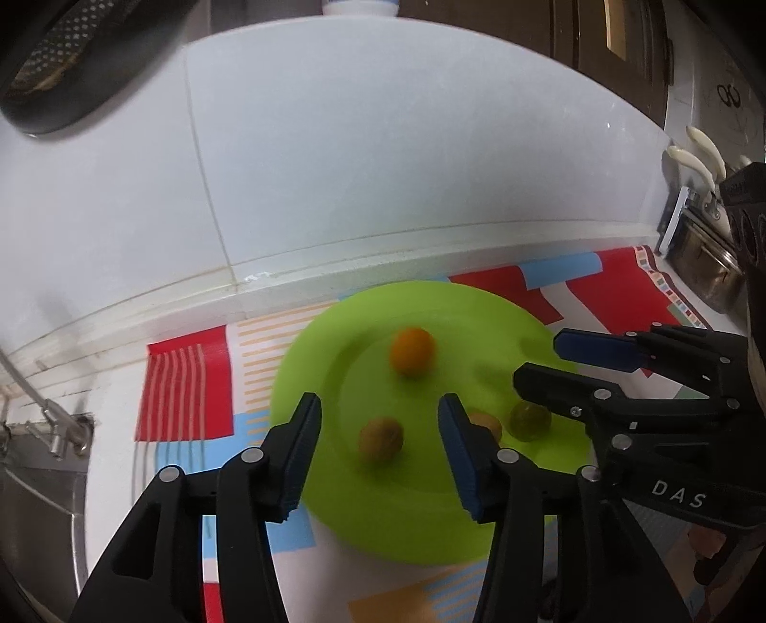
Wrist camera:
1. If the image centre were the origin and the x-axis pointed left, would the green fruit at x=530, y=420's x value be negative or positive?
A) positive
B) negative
B
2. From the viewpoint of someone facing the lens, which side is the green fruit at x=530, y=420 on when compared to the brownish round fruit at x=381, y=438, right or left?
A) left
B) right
A
